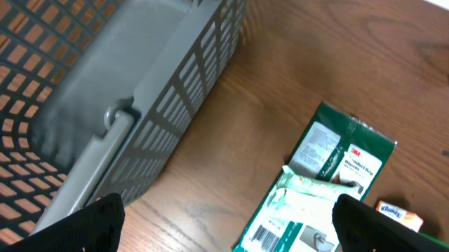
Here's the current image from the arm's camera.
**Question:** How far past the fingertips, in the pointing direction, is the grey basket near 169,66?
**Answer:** ~2.8 in

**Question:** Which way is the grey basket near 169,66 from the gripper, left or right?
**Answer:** left

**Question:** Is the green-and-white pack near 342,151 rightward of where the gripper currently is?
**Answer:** yes

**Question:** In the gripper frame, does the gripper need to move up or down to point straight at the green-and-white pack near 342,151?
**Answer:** down

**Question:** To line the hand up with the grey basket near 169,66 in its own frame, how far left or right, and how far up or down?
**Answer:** left 1.4 in; up 1.7 in

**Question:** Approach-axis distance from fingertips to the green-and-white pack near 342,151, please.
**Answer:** ~9.9 in

